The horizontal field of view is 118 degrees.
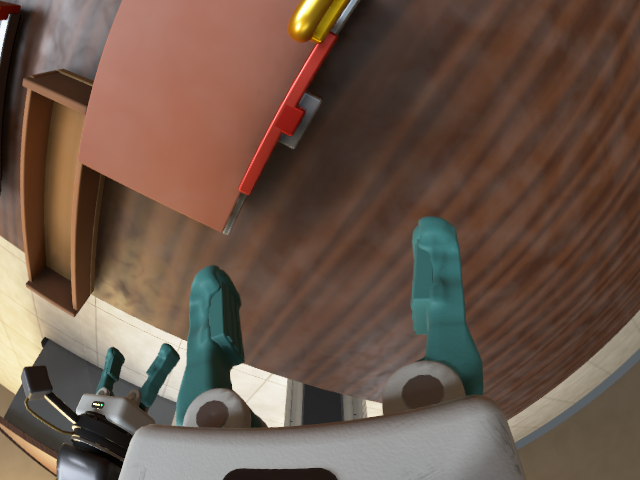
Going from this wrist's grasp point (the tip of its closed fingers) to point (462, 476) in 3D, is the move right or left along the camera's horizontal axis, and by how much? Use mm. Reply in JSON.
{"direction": "right", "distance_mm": 19}

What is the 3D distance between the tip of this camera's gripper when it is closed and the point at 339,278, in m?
0.219

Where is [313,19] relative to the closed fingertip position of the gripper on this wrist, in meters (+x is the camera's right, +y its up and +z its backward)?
(-0.003, 0.098, 0.019)

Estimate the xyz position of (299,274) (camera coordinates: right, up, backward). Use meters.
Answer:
(-0.022, -0.037, -0.335)

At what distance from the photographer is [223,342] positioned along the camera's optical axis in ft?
0.302

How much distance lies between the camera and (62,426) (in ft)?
4.618

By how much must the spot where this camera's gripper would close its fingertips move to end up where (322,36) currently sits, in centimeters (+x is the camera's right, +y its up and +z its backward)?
(0.1, 10.8, -0.6)

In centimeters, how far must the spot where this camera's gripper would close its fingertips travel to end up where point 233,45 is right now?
14.2

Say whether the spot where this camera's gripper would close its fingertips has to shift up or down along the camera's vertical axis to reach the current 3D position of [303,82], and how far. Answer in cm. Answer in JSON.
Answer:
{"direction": "up", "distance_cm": 9.4}

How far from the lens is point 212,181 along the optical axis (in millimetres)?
207

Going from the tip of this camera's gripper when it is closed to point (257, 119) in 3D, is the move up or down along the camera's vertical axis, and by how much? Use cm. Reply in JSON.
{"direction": "up", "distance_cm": 8.6}

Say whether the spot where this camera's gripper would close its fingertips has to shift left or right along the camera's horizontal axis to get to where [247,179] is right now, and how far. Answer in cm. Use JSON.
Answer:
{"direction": "left", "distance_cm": 4.4}

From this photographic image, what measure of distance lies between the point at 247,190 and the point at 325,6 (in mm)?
117

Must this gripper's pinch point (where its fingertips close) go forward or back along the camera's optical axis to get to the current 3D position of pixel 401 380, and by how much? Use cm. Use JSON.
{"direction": "back", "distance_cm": 6.1}

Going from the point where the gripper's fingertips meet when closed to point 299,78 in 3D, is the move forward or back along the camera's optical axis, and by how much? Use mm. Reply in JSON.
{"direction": "forward", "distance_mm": 29}

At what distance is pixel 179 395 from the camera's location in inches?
2.93

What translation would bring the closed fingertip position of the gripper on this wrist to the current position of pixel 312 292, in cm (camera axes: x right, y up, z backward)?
(-0.9, -5.0, -22.7)

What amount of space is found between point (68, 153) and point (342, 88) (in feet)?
0.921

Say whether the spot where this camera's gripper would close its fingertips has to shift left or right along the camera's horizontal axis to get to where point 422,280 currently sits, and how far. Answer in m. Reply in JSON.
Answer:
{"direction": "right", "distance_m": 0.030}
